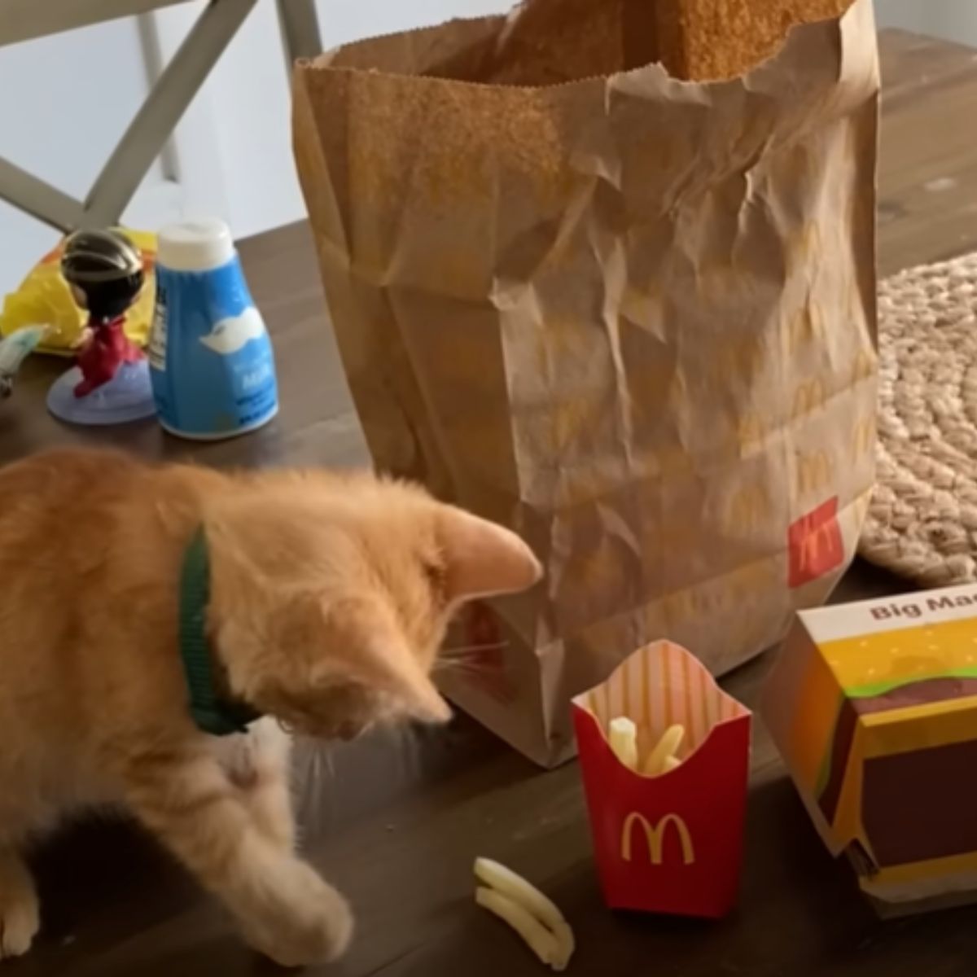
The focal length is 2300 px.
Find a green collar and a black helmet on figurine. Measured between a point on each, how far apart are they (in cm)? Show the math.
Green collar: pixel (199, 648), depth ≈ 99.4 cm
Black helmet on figurine: pixel (102, 272), depth ≈ 134.8 cm
Offset across the image ≈ 22.0 cm
Depth offset = 134.8 − 99.4 = 35.4 cm
Straight-line distance = √(offset across the image² + depth offset²) = √(22.0² + 35.4²) = 41.7 cm
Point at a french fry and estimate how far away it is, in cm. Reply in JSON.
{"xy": [527, 905], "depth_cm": 102.3}
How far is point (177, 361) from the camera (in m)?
1.338
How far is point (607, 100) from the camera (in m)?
1.003
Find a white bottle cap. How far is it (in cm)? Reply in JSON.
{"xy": [195, 245], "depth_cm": 131.2}
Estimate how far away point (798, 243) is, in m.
1.103
